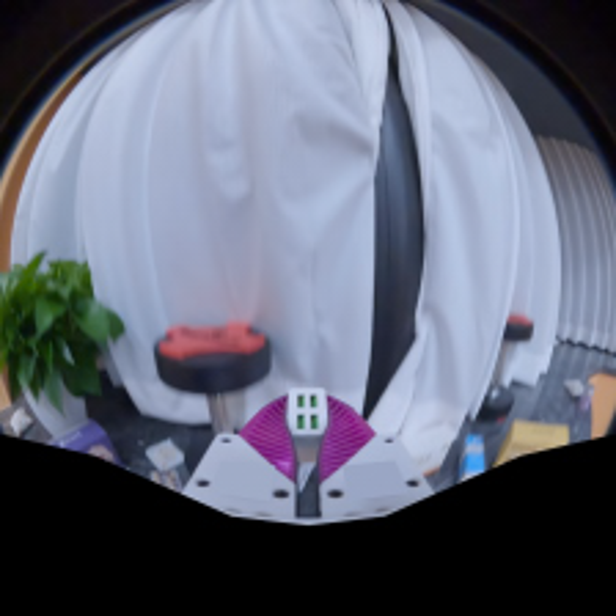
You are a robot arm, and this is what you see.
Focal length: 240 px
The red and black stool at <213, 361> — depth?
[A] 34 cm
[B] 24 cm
[B]
